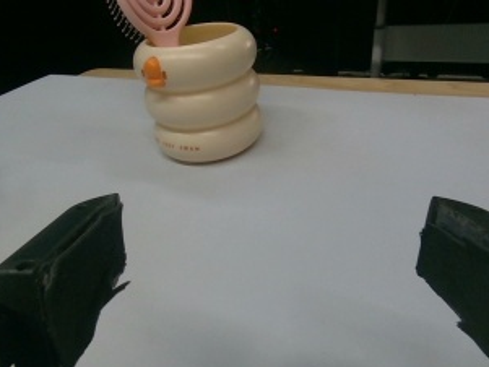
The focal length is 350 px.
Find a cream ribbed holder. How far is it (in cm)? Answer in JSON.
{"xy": [199, 75], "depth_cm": 26.2}
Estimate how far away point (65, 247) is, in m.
0.066
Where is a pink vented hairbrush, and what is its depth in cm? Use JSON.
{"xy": [150, 18], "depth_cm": 26.3}
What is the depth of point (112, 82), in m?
0.551
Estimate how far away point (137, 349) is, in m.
0.176
